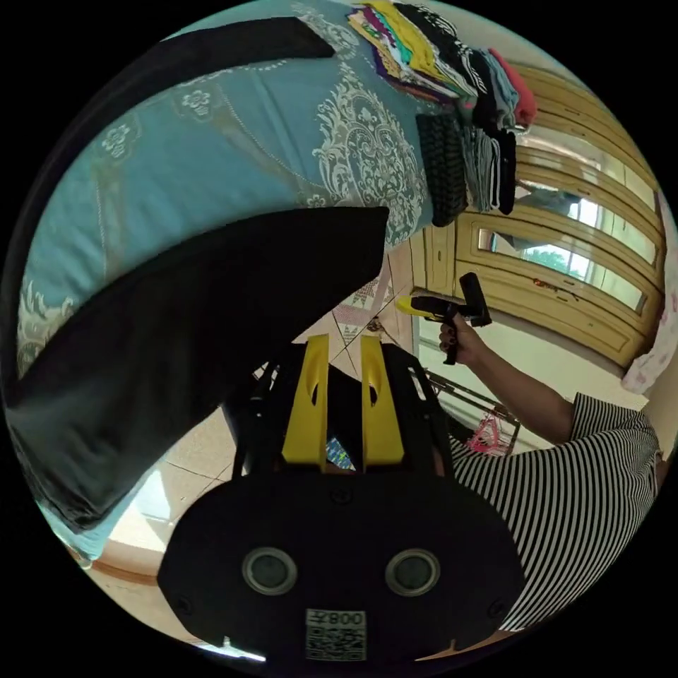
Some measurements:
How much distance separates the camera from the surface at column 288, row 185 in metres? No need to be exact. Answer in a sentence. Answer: I'd say 0.4m.
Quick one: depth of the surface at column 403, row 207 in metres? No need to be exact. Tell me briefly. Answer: 0.6m or so.
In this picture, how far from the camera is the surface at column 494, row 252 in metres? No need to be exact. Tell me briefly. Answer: 1.6m or so.
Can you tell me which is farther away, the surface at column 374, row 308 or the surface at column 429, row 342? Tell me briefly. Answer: Looks like the surface at column 429, row 342.
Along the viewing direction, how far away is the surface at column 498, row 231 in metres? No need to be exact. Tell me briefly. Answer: 1.4m, roughly.
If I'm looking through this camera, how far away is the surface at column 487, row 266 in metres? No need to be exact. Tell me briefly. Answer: Close to 1.8m.
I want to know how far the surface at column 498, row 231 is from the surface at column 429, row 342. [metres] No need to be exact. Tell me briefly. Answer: Roughly 2.1m in a straight line.
